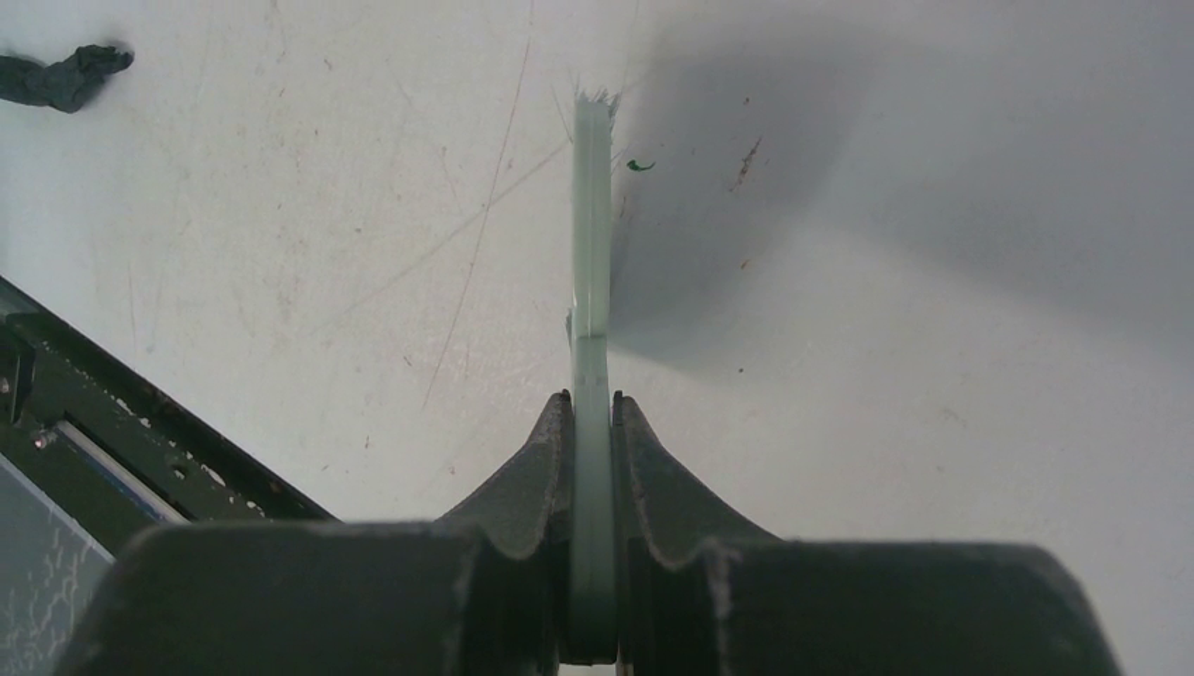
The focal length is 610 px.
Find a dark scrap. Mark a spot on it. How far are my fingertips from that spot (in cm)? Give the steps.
Where the fingertips would meet: pixel (595, 407), depth ≈ 14.9 cm
Dark scrap: pixel (59, 85), depth ≈ 39.1 cm
Ahead = object depth − fingertip depth = 39.1 − 14.9 = 24.2 cm
Right of the fingertips ≈ -35.1 cm
Down from the fingertips ≈ -18.1 cm
Distance = √(ahead² + right² + down²) = √(24.2² + (-35.1)² + (-18.1)²) = 46.3 cm
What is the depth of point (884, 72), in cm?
22.3
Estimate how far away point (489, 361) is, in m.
0.305
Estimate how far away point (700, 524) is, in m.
0.078
